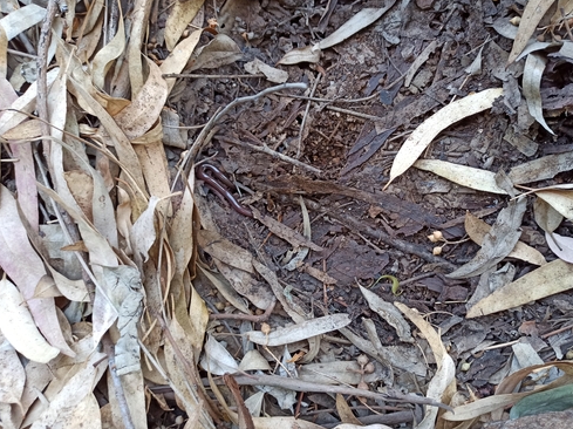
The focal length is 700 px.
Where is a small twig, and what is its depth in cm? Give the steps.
Location: (332, 388)
Edge pixels: (233, 376), (451, 409)
Apparent size = sqrt((451 - 233)^2 + (409 - 376)^2) = 220 px
Actual size ≈ 16.2 cm
Depth = focal length * actual size / apparent size = 700 * 16.2 / 220 = 51.5 cm
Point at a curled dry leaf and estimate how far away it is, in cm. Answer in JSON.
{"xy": [534, 287], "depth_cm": 51.7}
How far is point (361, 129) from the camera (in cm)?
55.4
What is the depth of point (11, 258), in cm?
50.1
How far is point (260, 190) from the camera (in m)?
0.555
